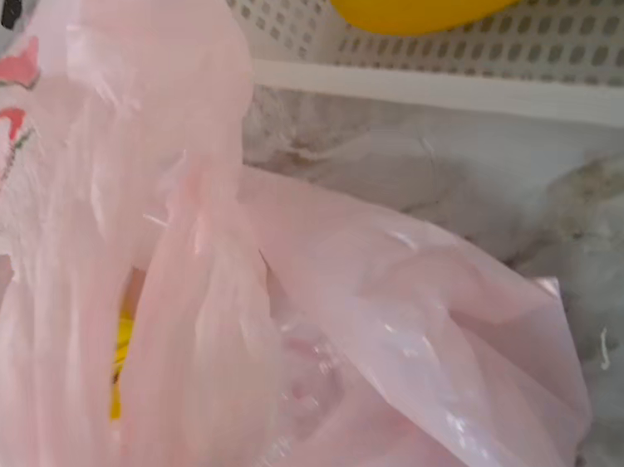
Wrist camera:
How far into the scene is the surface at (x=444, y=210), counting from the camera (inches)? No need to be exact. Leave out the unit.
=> 14
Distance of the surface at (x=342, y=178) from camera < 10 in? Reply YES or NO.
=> NO
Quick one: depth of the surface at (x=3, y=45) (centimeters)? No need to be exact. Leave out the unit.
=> 70
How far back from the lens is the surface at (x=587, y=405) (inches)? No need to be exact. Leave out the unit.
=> 12
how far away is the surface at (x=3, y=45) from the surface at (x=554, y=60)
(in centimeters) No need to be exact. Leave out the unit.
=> 68
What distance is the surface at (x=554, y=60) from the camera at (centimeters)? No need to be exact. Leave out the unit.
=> 36
